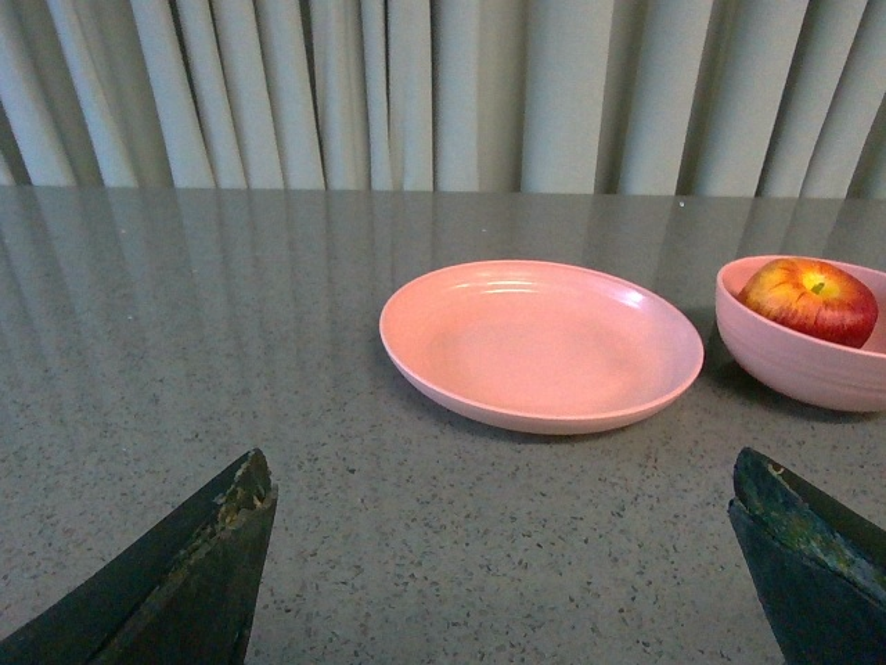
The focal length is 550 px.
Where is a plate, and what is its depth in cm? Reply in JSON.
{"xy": [540, 347], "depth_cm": 36.2}
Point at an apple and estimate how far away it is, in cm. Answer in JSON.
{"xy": [810, 297], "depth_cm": 30.6}
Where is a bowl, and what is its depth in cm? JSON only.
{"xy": [820, 373], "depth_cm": 27.9}
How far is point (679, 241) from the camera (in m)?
0.570
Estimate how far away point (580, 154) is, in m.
0.699
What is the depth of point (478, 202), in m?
0.672
